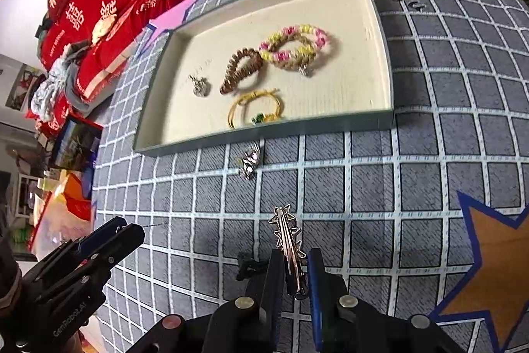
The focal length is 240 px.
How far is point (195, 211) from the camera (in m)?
0.24
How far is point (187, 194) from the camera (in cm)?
24.6
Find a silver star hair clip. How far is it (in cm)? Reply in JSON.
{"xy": [292, 256], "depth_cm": 13.0}
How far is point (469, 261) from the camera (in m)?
0.14
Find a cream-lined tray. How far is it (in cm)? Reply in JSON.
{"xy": [348, 89], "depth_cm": 19.4}
